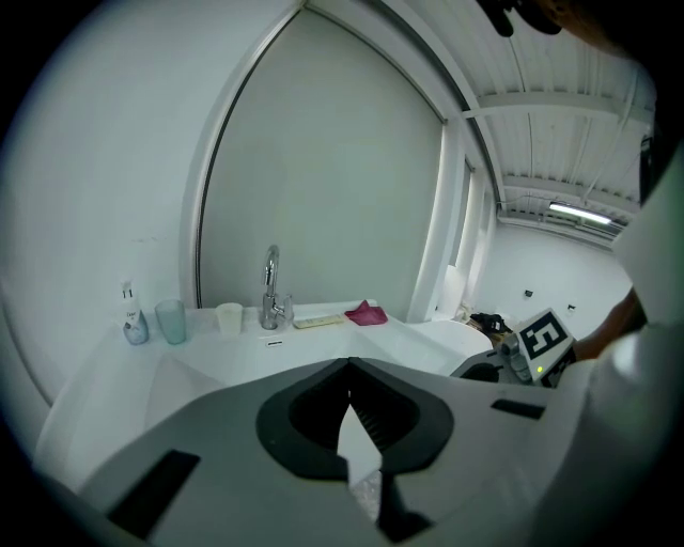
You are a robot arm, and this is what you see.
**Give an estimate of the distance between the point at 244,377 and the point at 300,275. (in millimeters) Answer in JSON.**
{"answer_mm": 478}

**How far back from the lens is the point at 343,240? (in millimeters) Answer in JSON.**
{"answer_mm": 836}

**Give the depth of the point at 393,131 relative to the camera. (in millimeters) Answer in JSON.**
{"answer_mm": 833}

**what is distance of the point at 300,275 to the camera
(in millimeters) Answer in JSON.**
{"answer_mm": 740}

